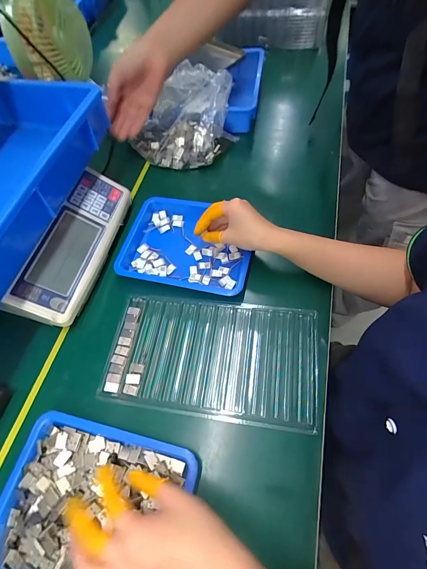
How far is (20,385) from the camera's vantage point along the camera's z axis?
43.6cm

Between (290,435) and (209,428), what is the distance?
102mm

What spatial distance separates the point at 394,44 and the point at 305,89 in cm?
65.7

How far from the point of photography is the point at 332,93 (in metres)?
0.557

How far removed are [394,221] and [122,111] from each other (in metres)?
0.546

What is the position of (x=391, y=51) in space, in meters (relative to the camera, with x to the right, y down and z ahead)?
(0.246, -0.321, 0.409)

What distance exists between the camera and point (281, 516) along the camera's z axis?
0.332 m

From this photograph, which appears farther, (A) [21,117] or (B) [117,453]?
(A) [21,117]

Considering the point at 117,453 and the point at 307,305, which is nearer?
the point at 117,453

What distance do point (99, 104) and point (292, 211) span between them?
20.74 inches

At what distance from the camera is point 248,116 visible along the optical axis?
62.2cm

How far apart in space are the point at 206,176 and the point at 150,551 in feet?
1.983

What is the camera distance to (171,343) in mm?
442

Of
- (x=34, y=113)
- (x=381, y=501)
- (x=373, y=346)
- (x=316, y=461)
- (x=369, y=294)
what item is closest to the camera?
(x=381, y=501)

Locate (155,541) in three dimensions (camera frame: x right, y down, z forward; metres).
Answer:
(-0.048, 0.212, 0.245)

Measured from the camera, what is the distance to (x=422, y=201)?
509 millimetres

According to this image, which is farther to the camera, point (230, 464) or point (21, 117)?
point (21, 117)

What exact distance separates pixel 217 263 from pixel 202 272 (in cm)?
2.9

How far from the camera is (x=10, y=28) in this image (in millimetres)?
614

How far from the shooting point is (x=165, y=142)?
636mm

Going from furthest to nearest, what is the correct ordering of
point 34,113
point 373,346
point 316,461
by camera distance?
point 34,113 → point 316,461 → point 373,346

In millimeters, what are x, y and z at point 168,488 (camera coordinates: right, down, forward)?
(-43, 193, 281)

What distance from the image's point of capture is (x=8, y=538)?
13.16 inches
